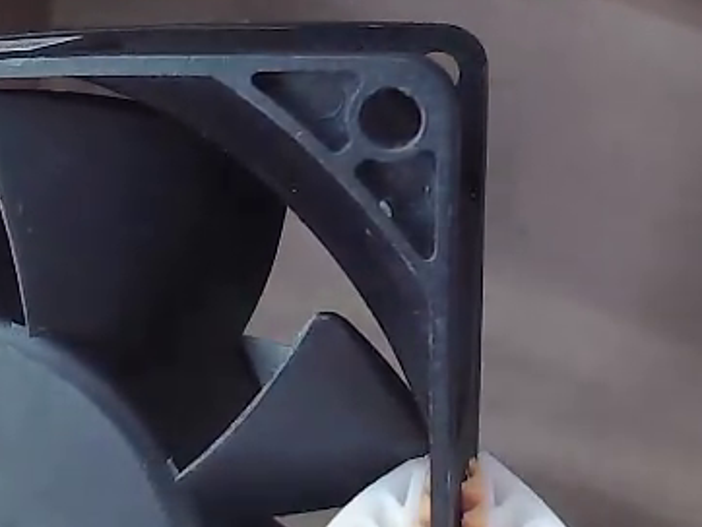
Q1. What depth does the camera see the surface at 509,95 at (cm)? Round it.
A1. The depth is 18 cm.

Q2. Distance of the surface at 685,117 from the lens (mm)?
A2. About 175 mm from the camera.

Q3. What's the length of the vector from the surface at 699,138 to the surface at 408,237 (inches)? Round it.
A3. I'd say 3 in.

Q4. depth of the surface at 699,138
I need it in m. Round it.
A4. 0.17 m or so.

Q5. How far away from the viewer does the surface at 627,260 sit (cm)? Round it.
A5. It's roughly 18 cm from the lens.

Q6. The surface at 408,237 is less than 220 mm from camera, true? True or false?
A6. True.

